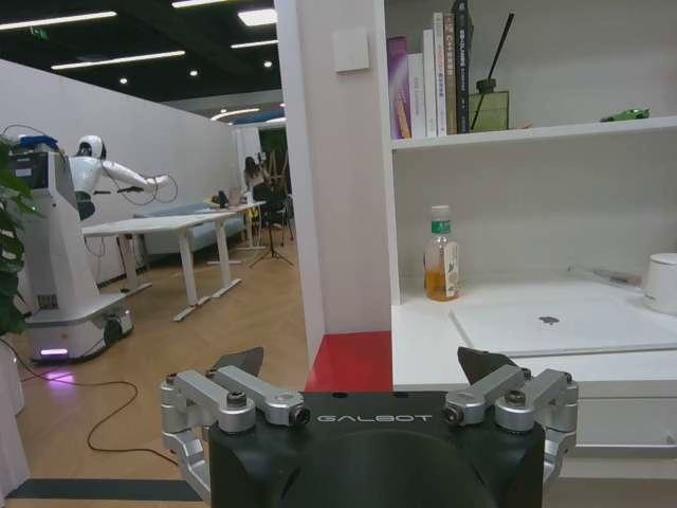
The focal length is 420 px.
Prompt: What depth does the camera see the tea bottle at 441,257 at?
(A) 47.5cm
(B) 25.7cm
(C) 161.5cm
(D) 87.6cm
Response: D

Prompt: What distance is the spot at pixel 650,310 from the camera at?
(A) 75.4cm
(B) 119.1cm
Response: A

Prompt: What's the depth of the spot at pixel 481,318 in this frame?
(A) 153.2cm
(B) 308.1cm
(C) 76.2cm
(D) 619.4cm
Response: C

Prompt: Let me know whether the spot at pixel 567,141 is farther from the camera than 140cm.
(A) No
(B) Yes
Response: A

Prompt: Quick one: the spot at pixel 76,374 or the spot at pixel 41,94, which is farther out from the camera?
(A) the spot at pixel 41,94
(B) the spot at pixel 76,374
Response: A

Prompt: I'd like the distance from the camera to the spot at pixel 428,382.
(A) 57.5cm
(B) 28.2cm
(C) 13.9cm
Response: A

